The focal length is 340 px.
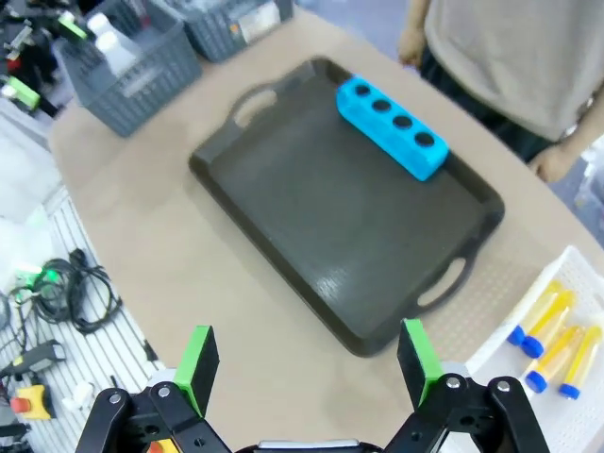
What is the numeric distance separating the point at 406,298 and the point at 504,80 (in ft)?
1.26

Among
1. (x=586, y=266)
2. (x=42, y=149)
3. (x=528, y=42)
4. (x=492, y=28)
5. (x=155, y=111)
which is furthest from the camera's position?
(x=42, y=149)

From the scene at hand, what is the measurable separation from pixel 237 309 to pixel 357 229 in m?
0.19

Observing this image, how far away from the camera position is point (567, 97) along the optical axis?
386 millimetres

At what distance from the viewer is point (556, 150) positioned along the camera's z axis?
0.51 meters

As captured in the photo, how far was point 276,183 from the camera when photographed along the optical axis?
48.8 centimetres

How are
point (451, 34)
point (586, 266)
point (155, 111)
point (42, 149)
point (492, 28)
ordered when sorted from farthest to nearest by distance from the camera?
point (42, 149) > point (155, 111) > point (451, 34) > point (492, 28) > point (586, 266)

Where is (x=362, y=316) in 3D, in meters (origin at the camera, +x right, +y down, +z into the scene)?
(0.076, 0.106, 0.418)

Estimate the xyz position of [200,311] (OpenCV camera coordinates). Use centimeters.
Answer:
(-14.2, 11.1, 45.6)

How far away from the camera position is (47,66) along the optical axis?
75.05 inches

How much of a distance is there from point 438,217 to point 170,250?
0.39 metres

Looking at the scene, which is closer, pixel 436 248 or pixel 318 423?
pixel 318 423

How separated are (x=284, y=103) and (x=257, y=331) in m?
0.35

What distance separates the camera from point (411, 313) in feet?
1.30

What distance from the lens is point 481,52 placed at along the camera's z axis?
44.7 centimetres

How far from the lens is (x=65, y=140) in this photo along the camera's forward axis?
60.4 centimetres

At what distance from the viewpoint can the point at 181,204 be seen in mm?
509

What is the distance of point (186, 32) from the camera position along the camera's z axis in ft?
1.71

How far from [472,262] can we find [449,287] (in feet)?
0.14

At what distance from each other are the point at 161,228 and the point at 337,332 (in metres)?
0.31

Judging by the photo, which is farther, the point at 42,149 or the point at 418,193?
the point at 42,149

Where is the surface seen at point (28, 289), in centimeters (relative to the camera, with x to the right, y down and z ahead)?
(-62.3, 12.9, 59.4)

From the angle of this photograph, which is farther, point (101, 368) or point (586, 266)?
point (101, 368)
